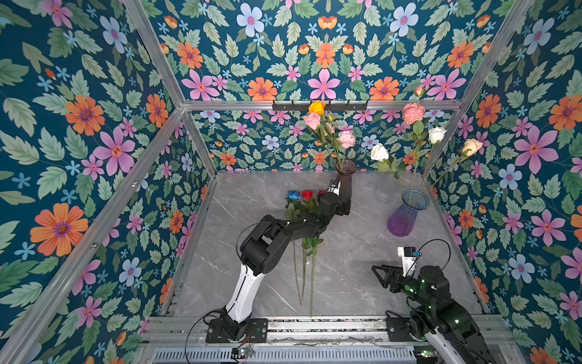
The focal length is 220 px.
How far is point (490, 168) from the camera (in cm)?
83.1
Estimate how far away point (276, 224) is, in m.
0.603
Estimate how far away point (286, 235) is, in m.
0.555
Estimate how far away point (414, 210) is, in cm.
81.1
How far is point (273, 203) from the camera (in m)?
1.080
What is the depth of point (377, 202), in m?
1.093
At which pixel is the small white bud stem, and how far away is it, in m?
(436, 134), 0.747 m
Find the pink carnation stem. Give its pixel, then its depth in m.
(414, 115), 0.758 m
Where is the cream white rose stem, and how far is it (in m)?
(471, 146), 0.718 m
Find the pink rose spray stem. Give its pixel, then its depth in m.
(313, 121), 0.804 m
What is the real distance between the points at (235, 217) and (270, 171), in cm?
33.9
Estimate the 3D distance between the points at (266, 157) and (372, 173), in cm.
57.8
